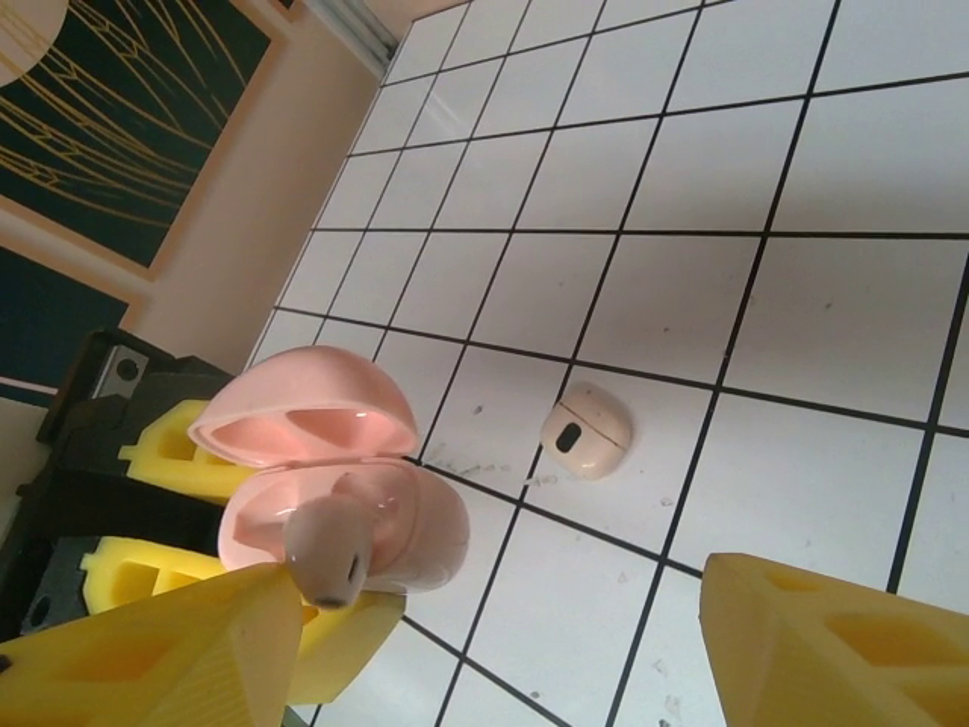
Question: Would the white floor tile at x=556, y=627 need a longer hook than the case lid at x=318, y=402 to pull it in to the camera?
Answer: yes

Question: Say someone nudges the case lid straight away from the middle of the picture. Would it slide right or left?
Answer: left

Question: Would pushing the case lid to the right, as seen from the camera, move it toward the white floor tile at x=556, y=627?
Answer: yes

Question: If you slide a sheet of paper down over the printed photo from its top edge, which of the case lid or the white floor tile at x=556, y=627 gets hidden first?
Answer: the case lid

